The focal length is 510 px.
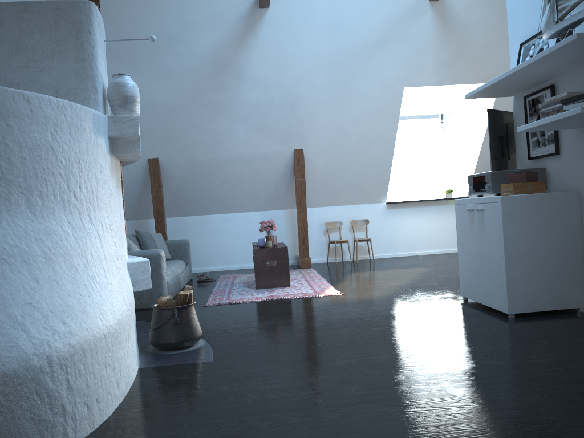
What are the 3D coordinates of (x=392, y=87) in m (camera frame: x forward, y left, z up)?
(7.28, -1.44, 1.89)

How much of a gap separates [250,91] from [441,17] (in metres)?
2.73

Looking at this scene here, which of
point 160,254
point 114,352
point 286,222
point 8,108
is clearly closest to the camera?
point 8,108

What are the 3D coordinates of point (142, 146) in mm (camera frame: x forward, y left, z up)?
(7488, 2216, 1077)

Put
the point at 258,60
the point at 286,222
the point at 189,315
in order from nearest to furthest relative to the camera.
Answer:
1. the point at 189,315
2. the point at 258,60
3. the point at 286,222

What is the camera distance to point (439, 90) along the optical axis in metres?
7.66

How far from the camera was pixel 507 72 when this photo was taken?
3.84 metres

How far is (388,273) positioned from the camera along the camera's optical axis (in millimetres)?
6738

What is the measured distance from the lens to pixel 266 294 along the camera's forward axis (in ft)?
18.6

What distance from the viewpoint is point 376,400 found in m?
2.38

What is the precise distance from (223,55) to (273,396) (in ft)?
17.2

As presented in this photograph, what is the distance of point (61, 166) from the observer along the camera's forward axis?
8.59ft

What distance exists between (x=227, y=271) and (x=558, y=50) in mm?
6090

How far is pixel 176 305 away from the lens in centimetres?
361

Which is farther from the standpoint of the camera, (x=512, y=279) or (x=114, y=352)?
(x=512, y=279)

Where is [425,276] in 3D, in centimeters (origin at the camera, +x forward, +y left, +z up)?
(620, -163, -71)

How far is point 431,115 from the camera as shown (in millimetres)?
14689

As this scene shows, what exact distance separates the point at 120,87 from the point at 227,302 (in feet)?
8.94

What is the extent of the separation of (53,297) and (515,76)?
3503 mm

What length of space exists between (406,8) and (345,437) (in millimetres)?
5921

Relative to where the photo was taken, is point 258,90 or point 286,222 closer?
point 258,90

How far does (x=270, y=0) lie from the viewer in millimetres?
6305
